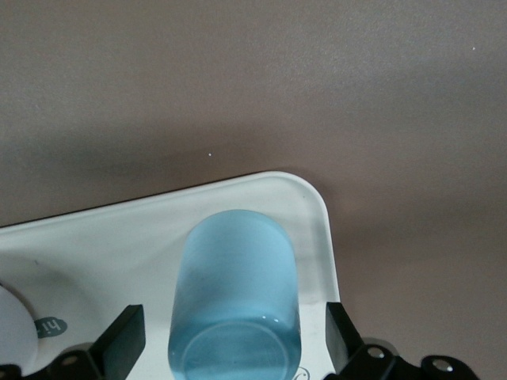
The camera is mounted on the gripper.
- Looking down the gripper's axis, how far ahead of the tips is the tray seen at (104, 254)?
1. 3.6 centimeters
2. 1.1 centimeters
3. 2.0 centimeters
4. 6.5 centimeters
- 1.
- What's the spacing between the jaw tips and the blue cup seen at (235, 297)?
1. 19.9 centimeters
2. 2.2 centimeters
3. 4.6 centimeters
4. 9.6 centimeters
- 3.
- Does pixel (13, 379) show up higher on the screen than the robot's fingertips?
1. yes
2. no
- 2.
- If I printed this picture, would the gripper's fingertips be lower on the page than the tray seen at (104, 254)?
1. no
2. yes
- 2.
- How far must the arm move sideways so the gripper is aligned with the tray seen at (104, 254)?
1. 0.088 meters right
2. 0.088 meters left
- 2.
